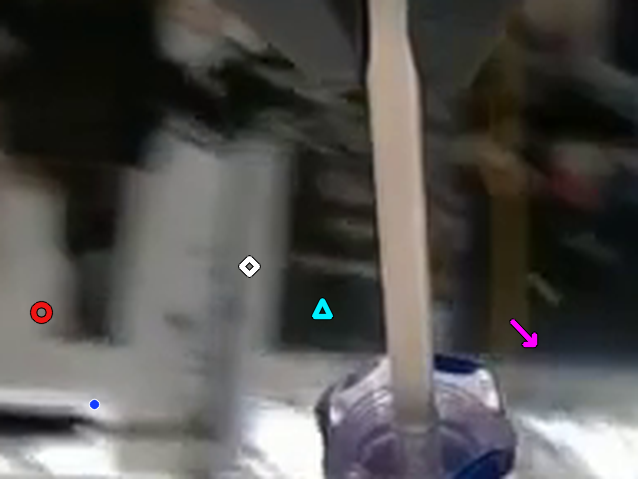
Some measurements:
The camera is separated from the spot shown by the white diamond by 15.0 feet.
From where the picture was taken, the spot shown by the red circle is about 15.3 feet away.
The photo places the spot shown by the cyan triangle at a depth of 14.1 feet.
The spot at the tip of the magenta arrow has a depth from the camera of 8.4 feet.
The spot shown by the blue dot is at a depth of 15.4 feet.
